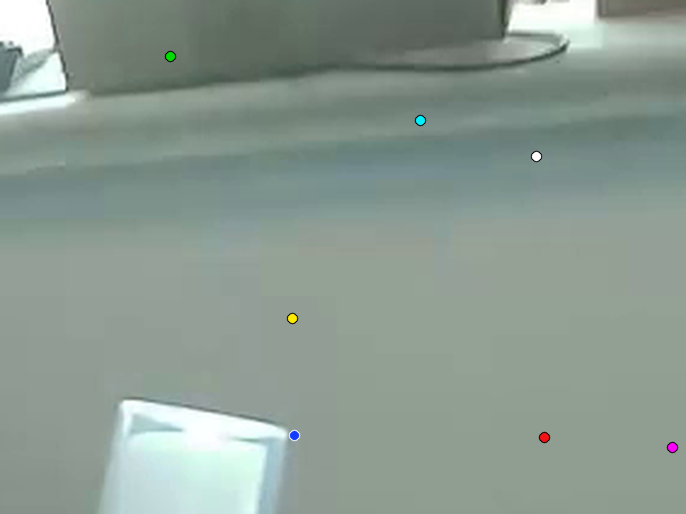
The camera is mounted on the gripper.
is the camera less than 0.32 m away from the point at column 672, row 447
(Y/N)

N.

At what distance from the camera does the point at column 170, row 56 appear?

Roughly 0.446 m.

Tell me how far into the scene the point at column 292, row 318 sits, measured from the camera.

Roughly 0.502 m.

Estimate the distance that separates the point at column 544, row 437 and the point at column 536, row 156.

Roughly 0.129 m.

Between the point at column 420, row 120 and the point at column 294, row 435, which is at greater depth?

The point at column 294, row 435.

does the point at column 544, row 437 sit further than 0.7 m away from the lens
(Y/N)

N.

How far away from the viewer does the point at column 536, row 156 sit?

Roughly 0.469 m.

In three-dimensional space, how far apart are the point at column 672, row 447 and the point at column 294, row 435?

Roughly 0.169 m.

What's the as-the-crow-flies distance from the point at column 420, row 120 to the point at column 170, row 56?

Roughly 0.103 m.

